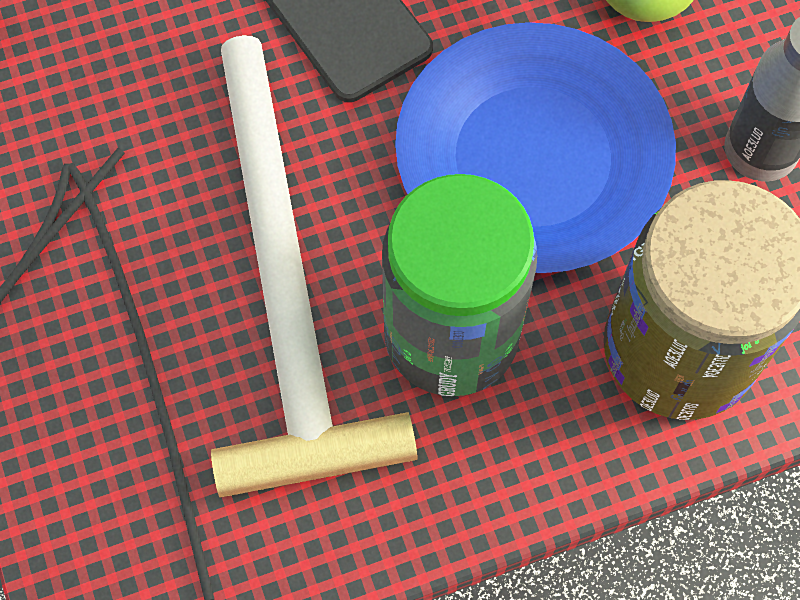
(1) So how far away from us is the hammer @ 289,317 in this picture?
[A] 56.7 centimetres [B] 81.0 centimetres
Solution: B
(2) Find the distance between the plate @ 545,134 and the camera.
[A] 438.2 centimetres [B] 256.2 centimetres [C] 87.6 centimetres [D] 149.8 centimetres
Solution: C
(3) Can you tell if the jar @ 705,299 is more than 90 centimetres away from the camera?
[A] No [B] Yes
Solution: A
